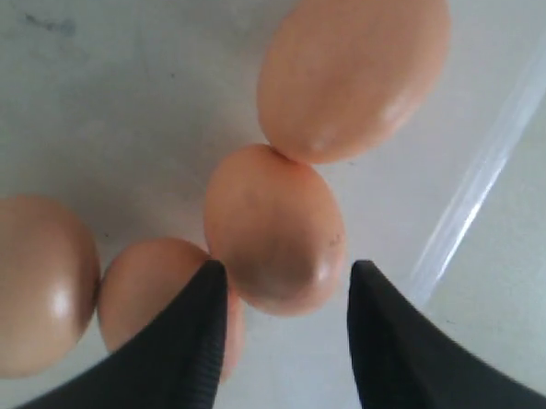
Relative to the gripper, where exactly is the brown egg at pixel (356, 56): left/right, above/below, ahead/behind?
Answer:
right: 0.016 meters / up: 0.060 meters / forward: 0.008 meters
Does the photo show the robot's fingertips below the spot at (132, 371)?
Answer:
no
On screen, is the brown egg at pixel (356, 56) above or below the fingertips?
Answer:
above
